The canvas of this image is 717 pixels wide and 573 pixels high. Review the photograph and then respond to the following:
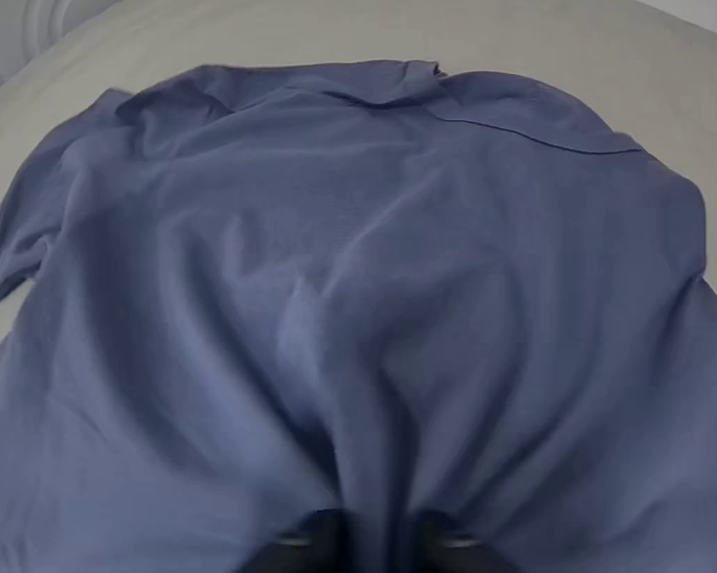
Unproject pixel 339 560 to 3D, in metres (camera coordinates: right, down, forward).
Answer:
(-0.006, 0.078, 0.094)

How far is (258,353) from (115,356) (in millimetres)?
70

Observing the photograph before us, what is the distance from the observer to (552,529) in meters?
0.119

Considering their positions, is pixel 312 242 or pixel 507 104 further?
pixel 507 104

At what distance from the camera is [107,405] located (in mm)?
145

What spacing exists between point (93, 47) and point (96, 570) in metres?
0.632

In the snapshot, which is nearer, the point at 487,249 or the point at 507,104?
the point at 487,249

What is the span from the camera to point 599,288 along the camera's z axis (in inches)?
6.53

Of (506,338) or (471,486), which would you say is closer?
(471,486)

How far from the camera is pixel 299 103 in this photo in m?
0.267

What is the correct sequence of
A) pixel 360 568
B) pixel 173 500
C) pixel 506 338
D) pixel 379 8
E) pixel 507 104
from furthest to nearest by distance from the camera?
pixel 379 8, pixel 507 104, pixel 506 338, pixel 173 500, pixel 360 568

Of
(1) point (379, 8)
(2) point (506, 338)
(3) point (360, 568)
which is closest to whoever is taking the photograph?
(3) point (360, 568)

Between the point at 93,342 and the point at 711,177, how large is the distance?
0.375 meters

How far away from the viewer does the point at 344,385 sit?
0.137 m

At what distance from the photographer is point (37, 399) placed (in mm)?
152

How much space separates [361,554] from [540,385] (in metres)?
0.095

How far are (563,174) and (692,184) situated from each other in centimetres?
9.9

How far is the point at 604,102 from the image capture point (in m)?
0.234

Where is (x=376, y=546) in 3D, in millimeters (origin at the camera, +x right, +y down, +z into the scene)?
(5, 82, 106)

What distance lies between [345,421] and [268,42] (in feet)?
1.085

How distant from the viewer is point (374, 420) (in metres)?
0.131

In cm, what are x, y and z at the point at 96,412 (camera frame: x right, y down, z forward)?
(-11.7, 5.1, 14.4)

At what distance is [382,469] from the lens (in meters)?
0.121
